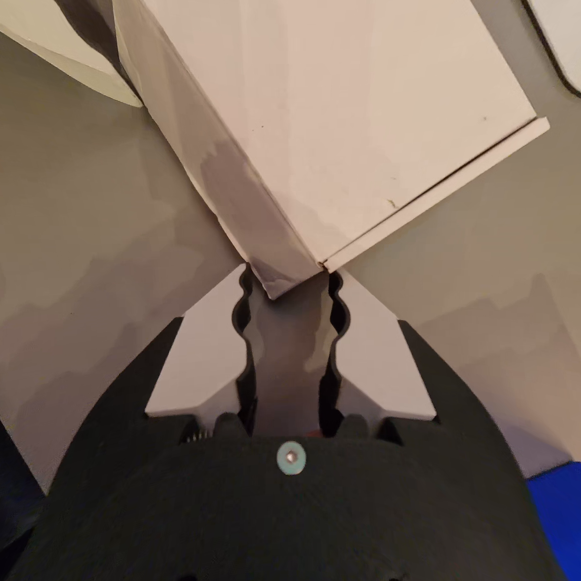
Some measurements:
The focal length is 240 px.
Prompt: Please report the distance between the lens and the point at <14, 282>. A rough figure will do. Don't use digits.
Response: sixteen centimetres

Prompt: What depth does the camera see the point at <571, 119> at? A rough figure will do. Don't use digits.
Response: fifteen centimetres

Prompt: Depth reading at the point at <282, 10>? A rough figure will do. Don't use digits.
Response: nine centimetres

Prompt: Is the point at <452, 76> in excess of 7 centimetres from the lens? Answer yes or no.
Response: yes

Prompt: which is deeper the point at <224, 290> or the point at <534, 387>
Response: the point at <534, 387>

